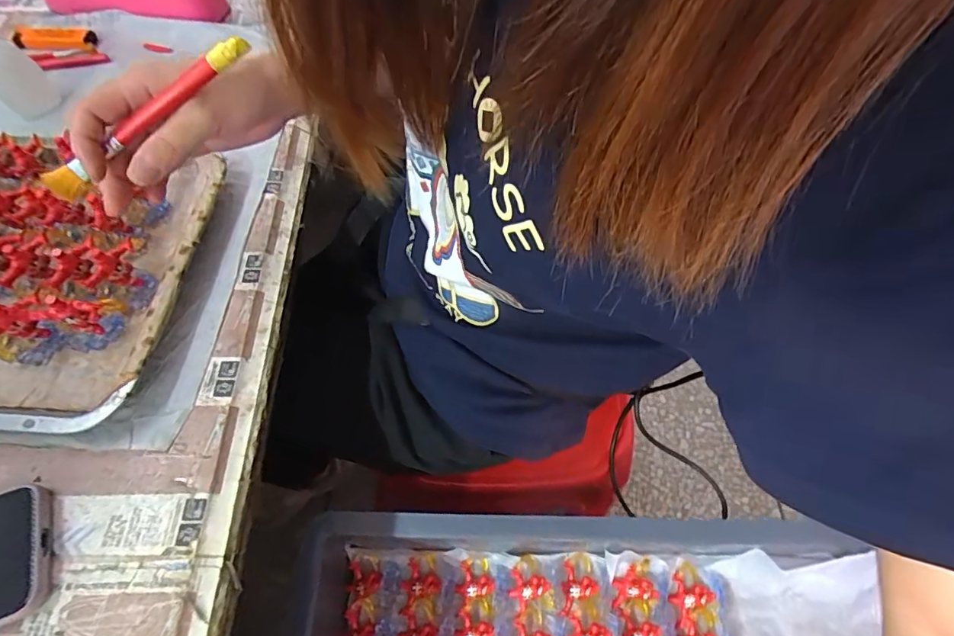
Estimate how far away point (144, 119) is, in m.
0.27
